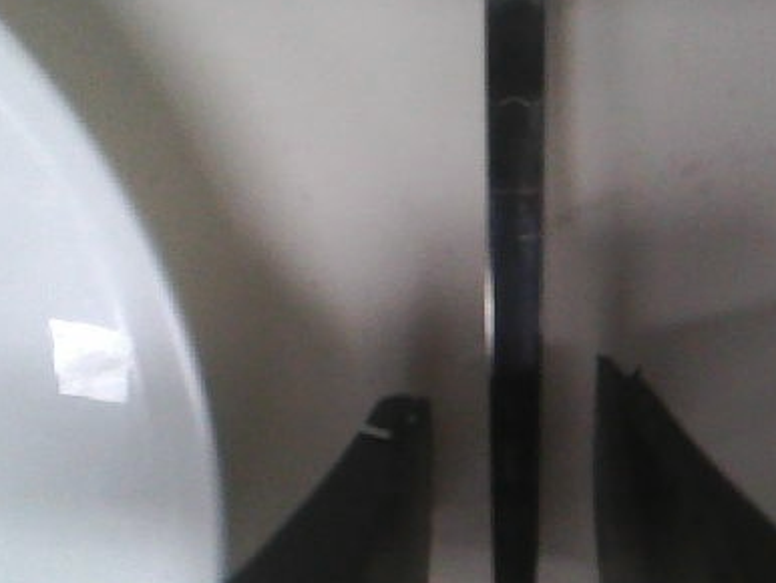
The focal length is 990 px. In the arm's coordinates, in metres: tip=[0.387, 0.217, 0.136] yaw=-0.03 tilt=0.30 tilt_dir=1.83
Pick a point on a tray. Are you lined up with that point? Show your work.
Tray: at (5, 340)
Where the gripper would land: (532, 440)
Error right in the image ≈ -0.065 m
Error up in the image ≈ 0.016 m
Image right, in the arm's axes = (cos(yaw), sin(yaw)) = (cos(-0.03), sin(-0.03)) = (1.000, -0.030)
Image up, in the arm's axes = (-sin(yaw), cos(yaw)) = (0.030, 1.000)
Move = error right × image right + error up × image up = -0.065 × (1.000, -0.030) + 0.016 × (0.030, 1.000) = (-0.065, 0.018) m
Target = tip + move = (0.387, 0.217) + (-0.065, 0.018) = (0.322, 0.235) m
Length of the move = √((-0.065)² + 0.018²) = 0.067 m
Lined up (within 0.02 m)? 0.067 ≥ 0.02, so no
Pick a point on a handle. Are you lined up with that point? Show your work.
Handle: at (517, 139)
Where the gripper would land: (532, 440)
Error right in the image ≈ -0.001 m
Error up in the image ≈ 0.039 m
Image right, in the arm's axes = (cos(yaw), sin(yaw)) = (cos(-0.03), sin(-0.03)) = (1.000, -0.030)
Image up, in the arm's axes = (-sin(yaw), cos(yaw)) = (0.030, 1.000)
Move = error right × image right + error up × image up = -0.001 × (1.000, -0.030) + 0.039 × (0.030, 1.000) = (0.000, 0.039) m
Target = tip + move = (0.387, 0.217) + (0.000, 0.039) = (0.387, 0.256) m
Length of the move = √(0.000² + 0.039²) = 0.039 m
Lined up (within 0.02 m)? 0.039 ≥ 0.02, so no
